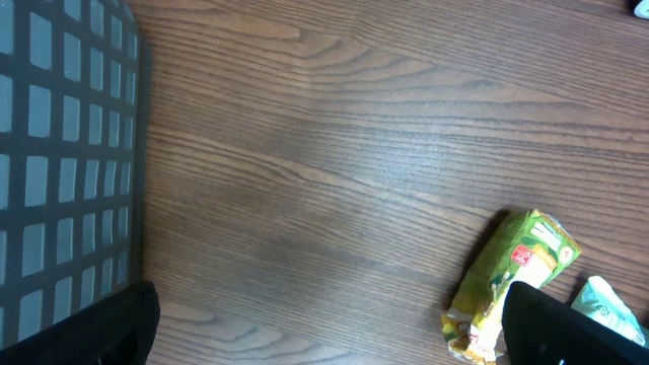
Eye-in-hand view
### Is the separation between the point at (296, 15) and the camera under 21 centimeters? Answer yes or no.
no

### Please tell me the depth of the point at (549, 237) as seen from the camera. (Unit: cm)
26.6

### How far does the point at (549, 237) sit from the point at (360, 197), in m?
0.159

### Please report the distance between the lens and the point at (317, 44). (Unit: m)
0.310

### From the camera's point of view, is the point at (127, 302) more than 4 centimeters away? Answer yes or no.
yes

